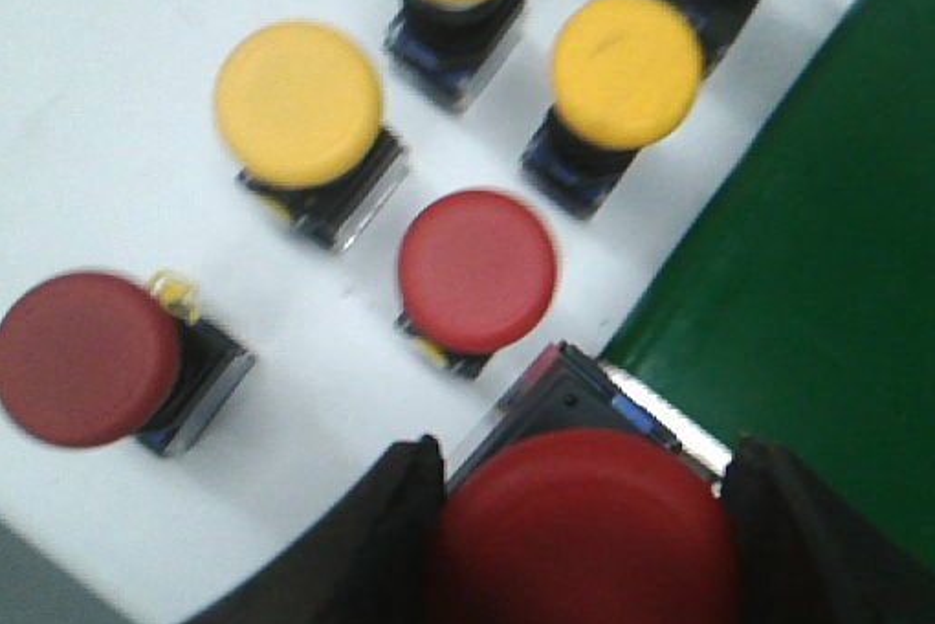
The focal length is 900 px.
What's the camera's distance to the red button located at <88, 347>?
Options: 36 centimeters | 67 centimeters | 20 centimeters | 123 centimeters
20 centimeters
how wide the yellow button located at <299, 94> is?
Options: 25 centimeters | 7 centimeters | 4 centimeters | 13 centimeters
4 centimeters
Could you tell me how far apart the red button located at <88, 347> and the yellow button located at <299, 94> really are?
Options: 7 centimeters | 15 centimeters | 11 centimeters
7 centimeters
